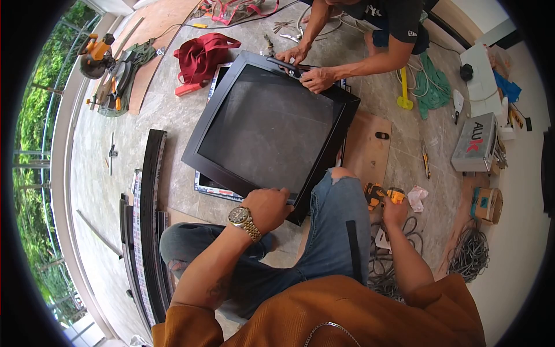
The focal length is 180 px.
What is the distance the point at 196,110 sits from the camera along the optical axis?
0.756 m

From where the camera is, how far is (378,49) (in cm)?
64.7

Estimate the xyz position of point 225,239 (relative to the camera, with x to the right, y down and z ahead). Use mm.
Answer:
(-106, 122, 290)

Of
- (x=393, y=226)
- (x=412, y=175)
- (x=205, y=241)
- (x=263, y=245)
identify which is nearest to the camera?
(x=205, y=241)

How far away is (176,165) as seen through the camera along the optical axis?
0.762 metres

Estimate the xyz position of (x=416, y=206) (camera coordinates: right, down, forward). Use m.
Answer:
(0.669, 0.172, 0.706)

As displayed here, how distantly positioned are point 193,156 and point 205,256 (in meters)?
0.478

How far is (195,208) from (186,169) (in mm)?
194

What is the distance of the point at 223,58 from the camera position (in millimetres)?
698

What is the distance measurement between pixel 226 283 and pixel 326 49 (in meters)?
1.017

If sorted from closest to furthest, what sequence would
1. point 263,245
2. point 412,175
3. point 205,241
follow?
point 205,241
point 263,245
point 412,175

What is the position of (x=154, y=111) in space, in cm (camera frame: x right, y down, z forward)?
(-74.5, -34.3, 76.6)

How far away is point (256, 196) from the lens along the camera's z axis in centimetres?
35.5

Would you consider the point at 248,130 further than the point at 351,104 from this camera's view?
Yes

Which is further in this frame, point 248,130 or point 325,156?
point 248,130

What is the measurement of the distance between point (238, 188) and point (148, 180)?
50.6 cm

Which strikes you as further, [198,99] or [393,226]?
[198,99]

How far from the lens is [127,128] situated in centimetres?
76.3

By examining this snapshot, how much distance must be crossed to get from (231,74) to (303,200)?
586mm

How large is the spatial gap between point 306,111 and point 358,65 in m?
0.307

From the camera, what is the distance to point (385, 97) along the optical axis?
0.725 m

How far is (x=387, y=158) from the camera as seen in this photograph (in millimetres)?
729

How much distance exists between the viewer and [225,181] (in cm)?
64.0
